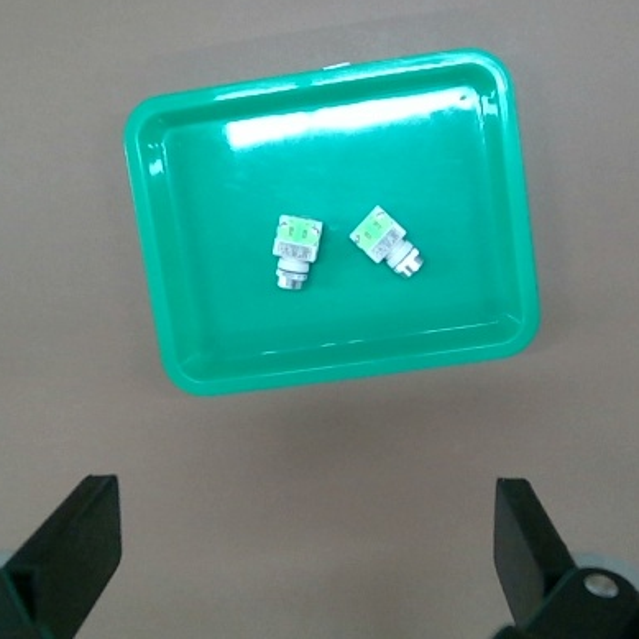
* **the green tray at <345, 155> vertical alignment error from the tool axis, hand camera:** up: 11.2 centimeters
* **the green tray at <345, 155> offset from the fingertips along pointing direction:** 41.4 centimeters
